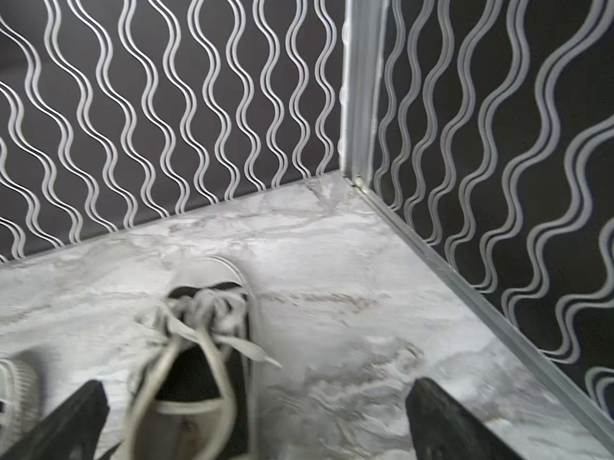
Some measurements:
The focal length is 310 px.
The TCP must translate sideways to align with the shoe at pixel x=189, y=448, by 4.4cm left.
Judging by eye, the shoe at pixel x=189, y=448 is 18.7cm from the camera.
From the wrist cam's viewpoint, getting the tool on the shoe at pixel x=189, y=448 means going down.
